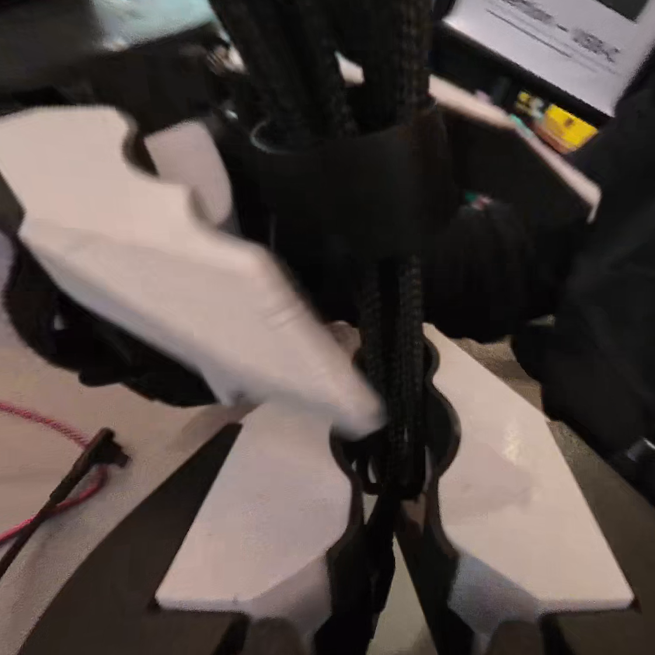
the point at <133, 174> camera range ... 9.1 centimeters
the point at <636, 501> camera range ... 6.8 centimeters
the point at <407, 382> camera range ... 9.7 centimeters
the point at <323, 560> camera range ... 6.5 centimeters
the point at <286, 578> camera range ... 6.3 centimeters
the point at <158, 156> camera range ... 13.6 centimeters
